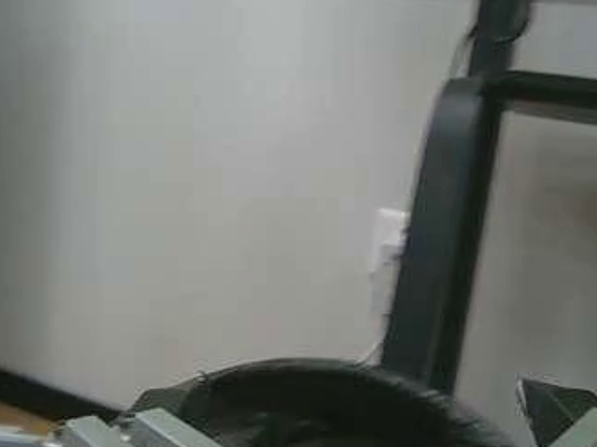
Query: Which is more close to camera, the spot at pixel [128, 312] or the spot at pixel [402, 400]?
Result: The spot at pixel [402, 400] is closer to the camera.
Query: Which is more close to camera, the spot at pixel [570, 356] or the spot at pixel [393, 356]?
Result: The spot at pixel [393, 356] is closer to the camera.
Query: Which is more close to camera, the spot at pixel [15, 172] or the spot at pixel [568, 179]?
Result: The spot at pixel [568, 179] is closer to the camera.
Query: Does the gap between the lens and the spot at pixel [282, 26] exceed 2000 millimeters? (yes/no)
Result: No.
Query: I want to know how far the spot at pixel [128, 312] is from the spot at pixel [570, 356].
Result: Roughly 612 millimeters.
